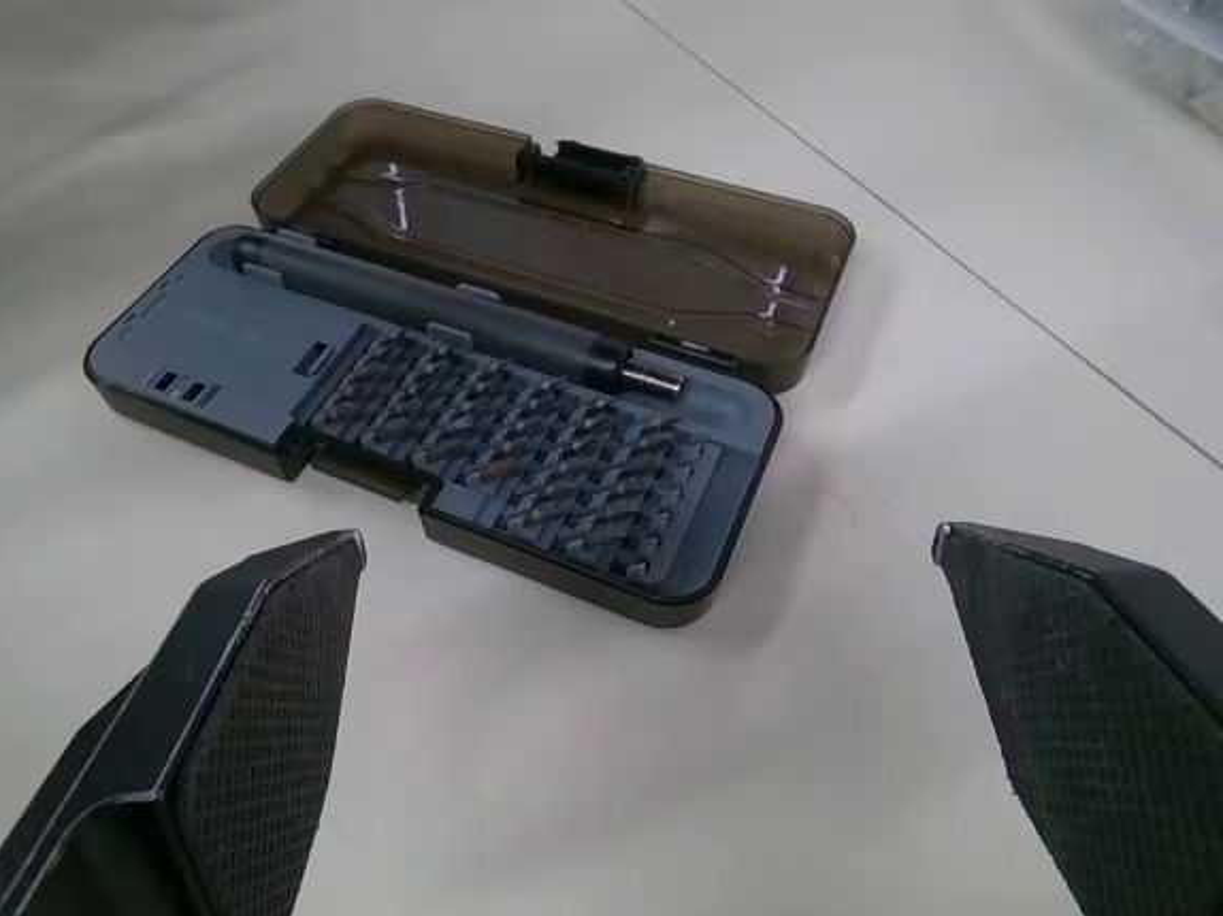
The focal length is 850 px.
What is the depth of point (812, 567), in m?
0.226
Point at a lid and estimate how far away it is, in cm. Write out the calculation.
Pixel: (614, 243)
Edge pixels: (307, 140), (826, 308)
Size in the image = sqrt((826 - 307)**2 + (308 - 140)**2) = 546 px
True size ~ 20.5 cm
Distance = focal length * true size / size in the image = 850 * 20.5 / 546 = 31.9 cm
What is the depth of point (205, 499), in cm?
24.2
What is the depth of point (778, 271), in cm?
28.7
